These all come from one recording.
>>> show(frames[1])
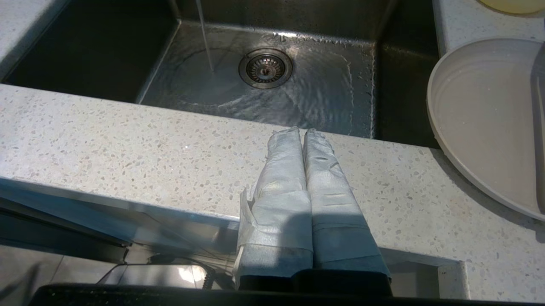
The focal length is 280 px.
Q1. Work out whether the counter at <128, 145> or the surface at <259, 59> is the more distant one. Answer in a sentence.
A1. Of the counter at <128, 145> and the surface at <259, 59>, the camera is farther from the surface at <259, 59>.

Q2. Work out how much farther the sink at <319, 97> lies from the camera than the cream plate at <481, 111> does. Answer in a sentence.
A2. The front-to-back separation from the cream plate at <481, 111> back to the sink at <319, 97> is 299 millimetres.

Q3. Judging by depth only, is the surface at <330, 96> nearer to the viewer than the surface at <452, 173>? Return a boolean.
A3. False

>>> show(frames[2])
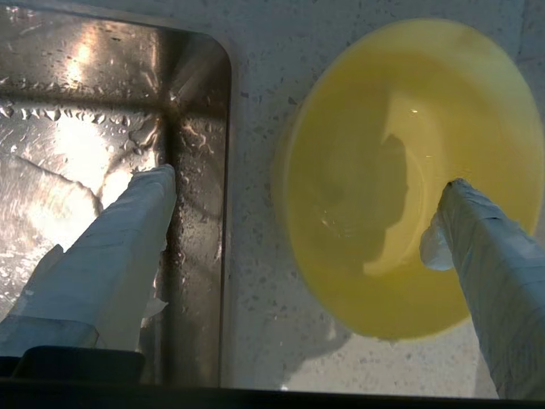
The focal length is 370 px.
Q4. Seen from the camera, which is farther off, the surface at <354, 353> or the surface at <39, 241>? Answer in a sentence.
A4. Comparing the surface at <354, 353> with the surface at <39, 241>, the object at greater depth is the surface at <39, 241>.

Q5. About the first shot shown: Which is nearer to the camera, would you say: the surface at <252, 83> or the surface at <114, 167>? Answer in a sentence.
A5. Measured from the camera, the closer of the surface at <252, 83> and the surface at <114, 167> is the surface at <114, 167>.

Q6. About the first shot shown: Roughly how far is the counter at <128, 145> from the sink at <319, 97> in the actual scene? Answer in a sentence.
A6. Measured in 3D, the distance from the counter at <128, 145> to the sink at <319, 97> is 400 millimetres.

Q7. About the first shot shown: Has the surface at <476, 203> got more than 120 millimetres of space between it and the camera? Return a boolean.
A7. True

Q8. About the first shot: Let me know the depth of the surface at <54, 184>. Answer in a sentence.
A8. The surface at <54, 184> has a depth from the camera of 239 millimetres.

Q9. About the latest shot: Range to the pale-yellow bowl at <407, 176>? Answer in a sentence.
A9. As far as I can tell, the pale-yellow bowl at <407, 176> is 181 millimetres from the camera.

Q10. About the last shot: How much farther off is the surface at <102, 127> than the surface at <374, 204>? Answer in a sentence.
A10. The extra depth of the surface at <102, 127> over the surface at <374, 204> is 162 millimetres.

